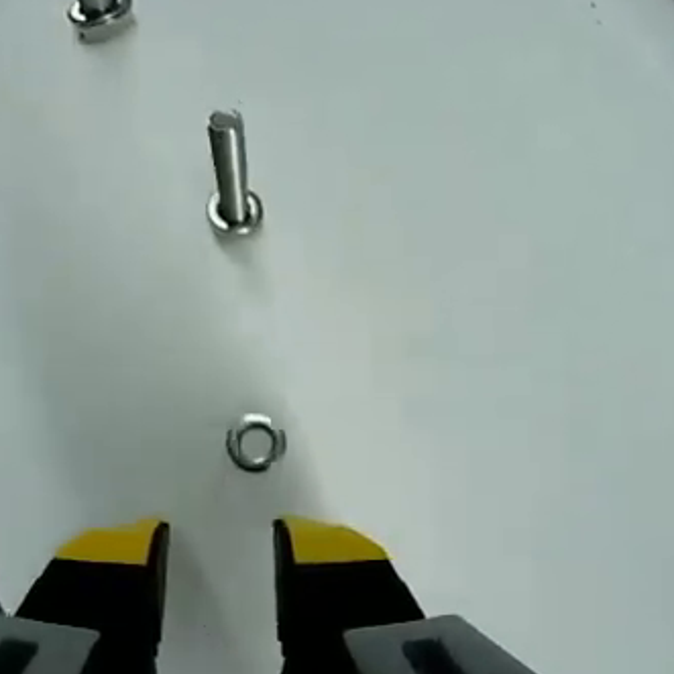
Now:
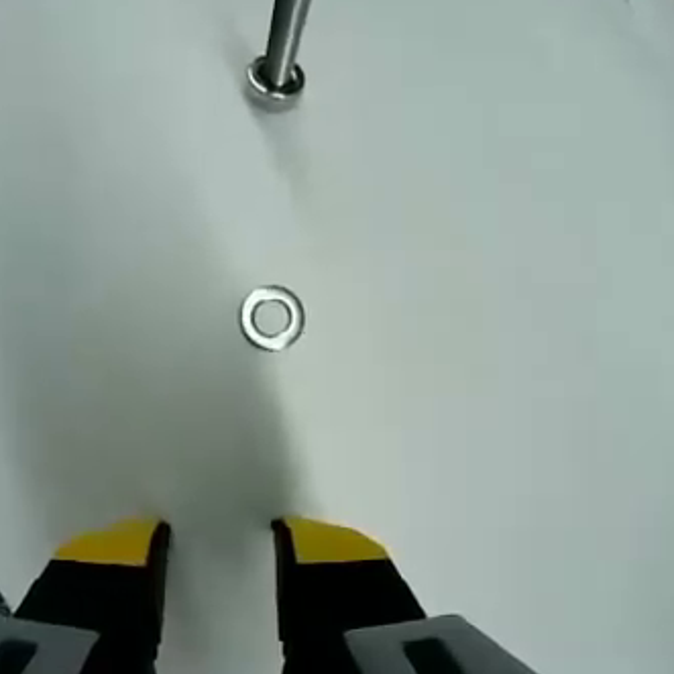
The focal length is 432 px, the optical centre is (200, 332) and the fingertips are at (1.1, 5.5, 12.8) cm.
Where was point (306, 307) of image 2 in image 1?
[287, 426]
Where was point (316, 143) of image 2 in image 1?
[281, 263]
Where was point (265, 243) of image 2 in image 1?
[243, 366]
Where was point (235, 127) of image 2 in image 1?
[201, 262]
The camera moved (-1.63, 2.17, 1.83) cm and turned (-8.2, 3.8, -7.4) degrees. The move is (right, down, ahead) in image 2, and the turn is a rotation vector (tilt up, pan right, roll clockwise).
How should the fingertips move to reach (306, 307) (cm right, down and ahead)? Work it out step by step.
In image 1: (287, 426)
Lens distortion: small
Corrected for the turn = (287, 426) rotated by (8.2, -3.8, 7.4) degrees = (248, 371)
Parallax in y = 371 − 307 = 64 px
Pixels from centre = 371 − 332 = 39 px
Depth = (focal length × move down − pixels from centre × move ahead) / parallax = (432 × 2.17 − 39 × 1.83) / 64 = (937.44 − 71.37) / 64 = 866.07 / 64 = 13.5 cm
Right of the camera = (x − centre x) × depth / focal length = (306 − 200) × 13.5 / 432 = 3.3 cm
Down from the camera = (y − centre y) × depth / focal length = (307 − 332) × 13.5 / 432 = -0.8 cm
Offset = (right, down, depth) − fingertips = (3.3, -0.8, 13.5) − (1.1, 5.5, 12.8) = (2.2, -6.3, 0.7) cm
Between the fingers? no
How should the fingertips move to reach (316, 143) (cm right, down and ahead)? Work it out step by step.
In image 1: (281, 263)
Lens distortion: too large to triangulate
Depth ≈ 13.7 cm
Right of the camera ≈ 4.1 cm
Down from the camera ≈ -6.6 cm
Offset = (right, down, depth) − fingertips = (4.1, -6.6, 13.7) − (1.1, 5.5, 12.8) = (3.0, -12.1, 0.9) cm
Between the fingers? no
